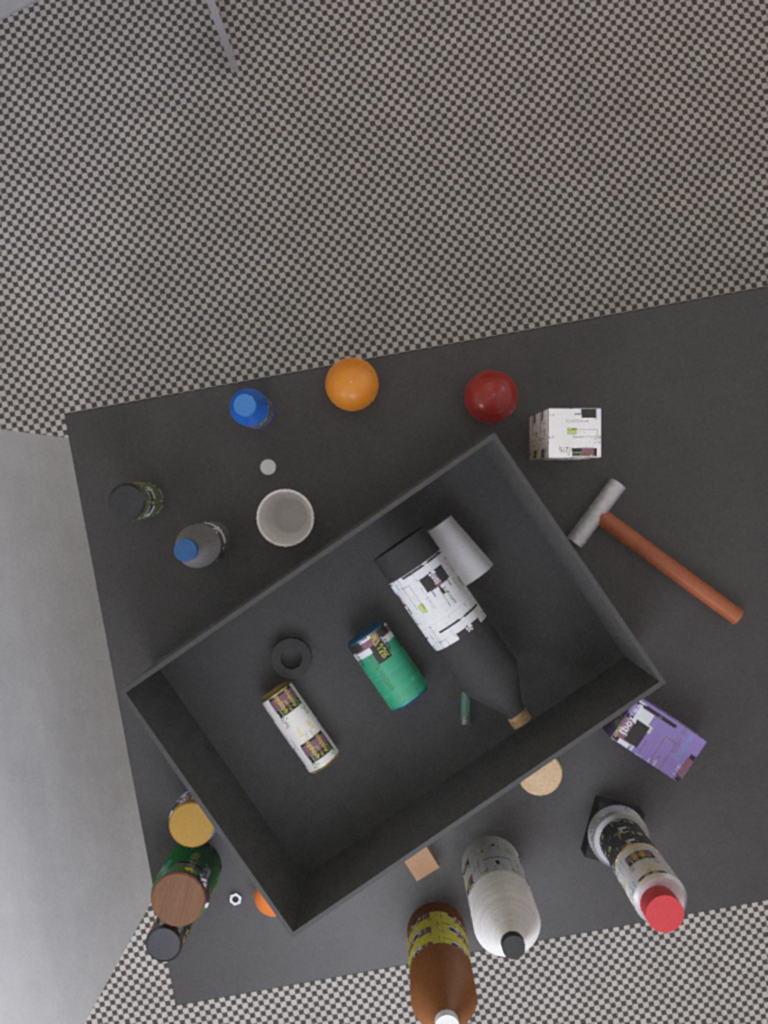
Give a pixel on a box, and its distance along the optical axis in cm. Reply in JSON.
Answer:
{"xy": [565, 434], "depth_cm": 152.7}

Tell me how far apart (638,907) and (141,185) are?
1.73 metres

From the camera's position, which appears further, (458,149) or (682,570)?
(458,149)

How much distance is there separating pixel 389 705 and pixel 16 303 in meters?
1.28

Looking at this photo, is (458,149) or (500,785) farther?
(458,149)

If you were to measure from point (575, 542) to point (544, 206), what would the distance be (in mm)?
976

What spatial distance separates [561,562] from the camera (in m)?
1.73

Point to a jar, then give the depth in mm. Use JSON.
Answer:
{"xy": [186, 884], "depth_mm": 1608}

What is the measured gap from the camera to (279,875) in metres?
1.64

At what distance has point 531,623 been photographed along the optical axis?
1741mm

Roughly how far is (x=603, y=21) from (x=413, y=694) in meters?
1.53

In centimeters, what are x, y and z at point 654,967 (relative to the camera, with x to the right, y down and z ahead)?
(57.4, 96.6, 245.6)

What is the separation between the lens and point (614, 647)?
5.714 feet

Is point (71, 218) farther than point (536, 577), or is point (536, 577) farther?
point (71, 218)

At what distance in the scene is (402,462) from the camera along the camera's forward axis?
1.74 m

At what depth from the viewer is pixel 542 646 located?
174.2cm

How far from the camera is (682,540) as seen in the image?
5.709 feet

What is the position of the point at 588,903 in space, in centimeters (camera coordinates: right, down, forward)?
(31.0, 59.4, 175.6)

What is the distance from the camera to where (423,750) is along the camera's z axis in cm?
174.6
